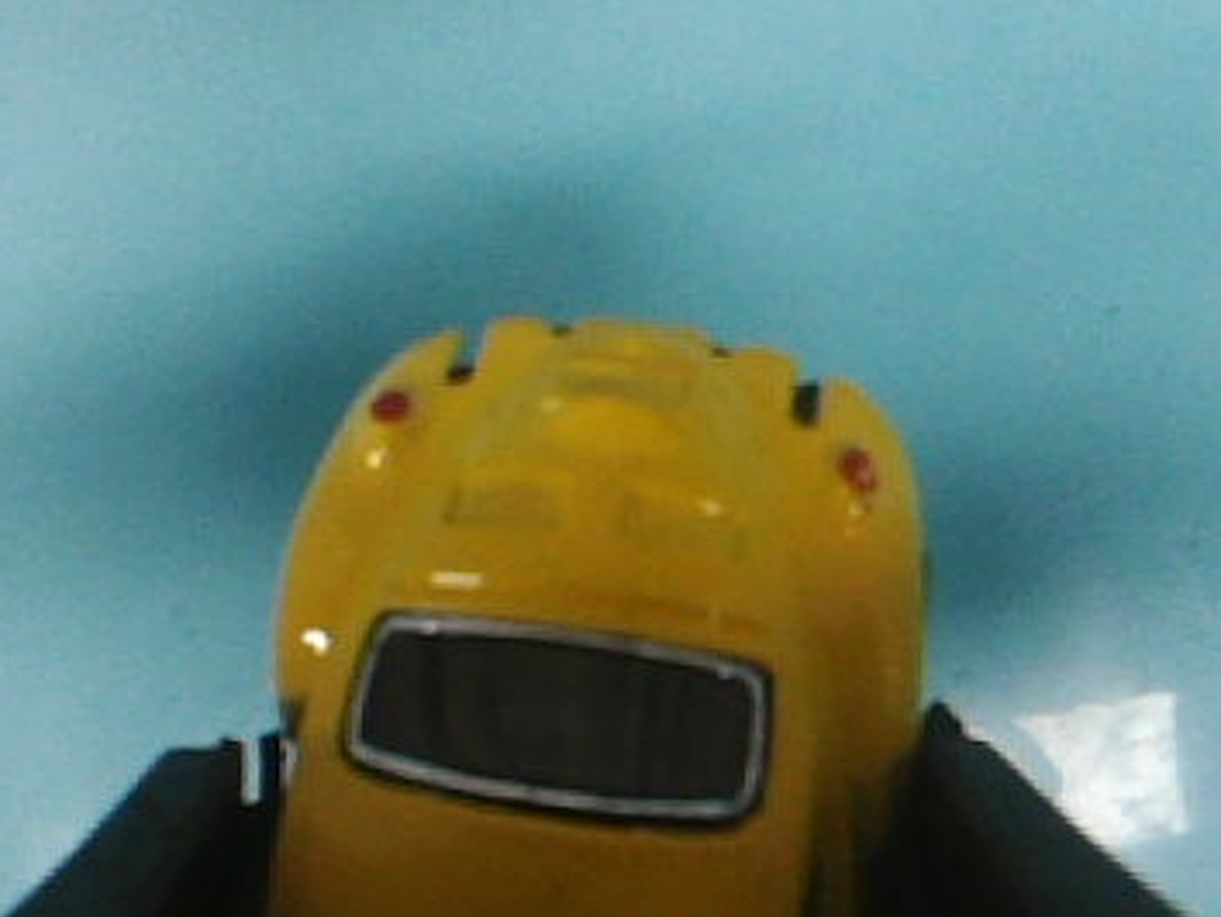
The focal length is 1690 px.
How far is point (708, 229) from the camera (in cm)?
19.7
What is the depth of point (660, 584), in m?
0.105
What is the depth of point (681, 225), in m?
0.197
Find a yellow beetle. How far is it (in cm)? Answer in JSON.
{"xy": [605, 608], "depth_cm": 10.4}
